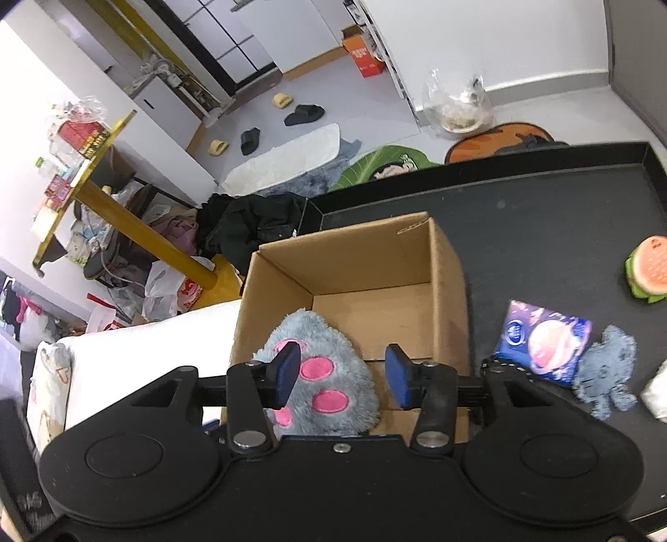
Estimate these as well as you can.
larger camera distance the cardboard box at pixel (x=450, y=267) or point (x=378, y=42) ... point (x=378, y=42)
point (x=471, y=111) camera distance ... 0.871 m
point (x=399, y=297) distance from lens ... 0.279 m
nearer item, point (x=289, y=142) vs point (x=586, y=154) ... point (x=586, y=154)
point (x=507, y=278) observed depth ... 0.245 m
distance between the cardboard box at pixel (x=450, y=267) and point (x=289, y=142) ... 1.435 m
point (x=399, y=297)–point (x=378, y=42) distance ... 1.209 m
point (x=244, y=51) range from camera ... 2.089 m
